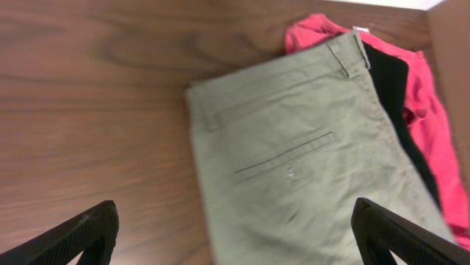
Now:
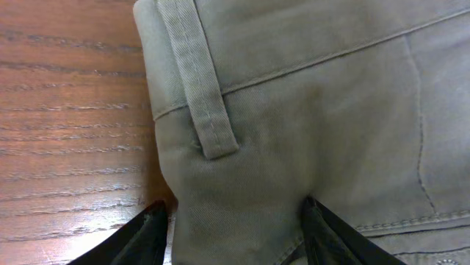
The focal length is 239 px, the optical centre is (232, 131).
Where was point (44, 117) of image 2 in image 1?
[52, 129]
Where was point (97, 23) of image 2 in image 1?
[73, 93]
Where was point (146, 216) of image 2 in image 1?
on the gripper
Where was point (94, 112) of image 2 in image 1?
[73, 125]
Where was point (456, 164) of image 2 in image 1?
[230, 131]
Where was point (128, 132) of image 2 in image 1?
[87, 132]
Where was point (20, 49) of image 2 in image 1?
[42, 105]
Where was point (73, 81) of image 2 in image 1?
[64, 114]
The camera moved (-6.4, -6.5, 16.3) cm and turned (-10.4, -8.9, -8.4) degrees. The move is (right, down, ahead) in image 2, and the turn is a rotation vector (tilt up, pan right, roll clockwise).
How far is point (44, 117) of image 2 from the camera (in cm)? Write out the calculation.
In image 1: (52, 129)
Lens distortion: small
Corrected for the turn = (52, 129) rotated by (10.4, 8.9, 8.4) degrees = (106, 65)
Disparity in x = 106 - 44 = 62 px
Pixels from centre = 106 - 232 = -126 px
Depth = (focal length * move right - pixels from centre * move ahead) / disparity = (239 * (-6.4) - (-126) * 16.3) / 62 = (-1529.6 - (-2053.8)) / 62 = 524.2 / 62 = 8.5 cm
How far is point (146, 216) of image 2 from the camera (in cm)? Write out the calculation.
In image 1: it moves with the camera, so can't triangulate
Depth by eye ~ 8.0 cm
